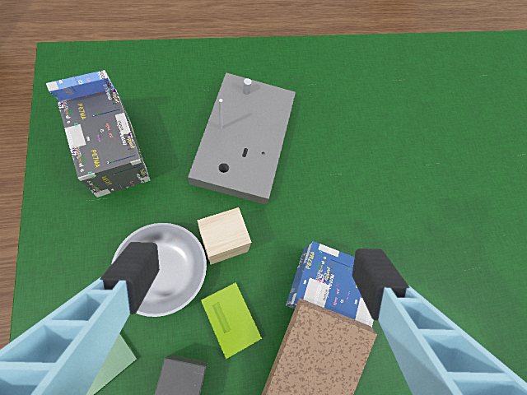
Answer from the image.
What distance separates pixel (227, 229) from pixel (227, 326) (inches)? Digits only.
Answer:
4.5
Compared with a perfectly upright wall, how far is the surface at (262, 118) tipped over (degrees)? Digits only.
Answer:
90
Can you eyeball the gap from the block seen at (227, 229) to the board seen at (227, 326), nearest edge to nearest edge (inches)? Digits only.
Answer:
1.3
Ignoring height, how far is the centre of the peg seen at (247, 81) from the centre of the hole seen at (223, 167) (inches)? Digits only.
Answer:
5.2
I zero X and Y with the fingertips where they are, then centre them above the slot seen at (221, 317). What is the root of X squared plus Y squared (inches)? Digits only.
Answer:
0.9
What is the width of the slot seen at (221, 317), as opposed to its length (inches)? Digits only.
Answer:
0.3
